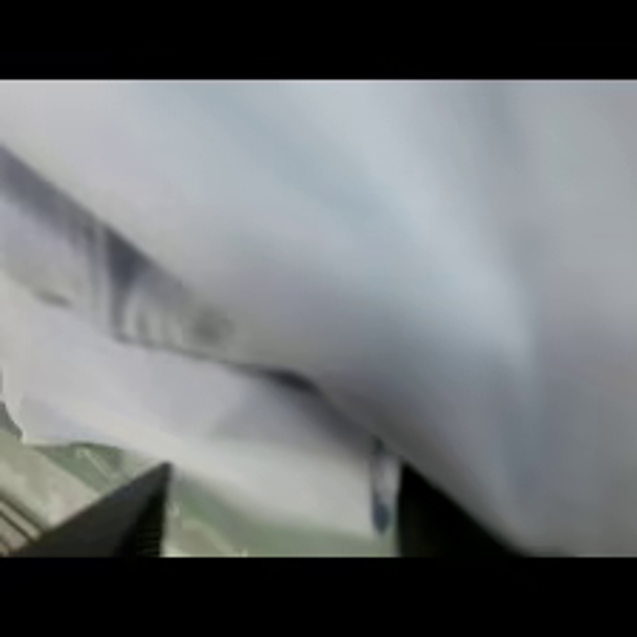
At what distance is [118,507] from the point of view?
0.157 metres

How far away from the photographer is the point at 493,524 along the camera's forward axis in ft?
0.484

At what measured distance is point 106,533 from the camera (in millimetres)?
143

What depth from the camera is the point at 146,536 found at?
0.169 metres

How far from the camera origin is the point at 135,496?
165mm
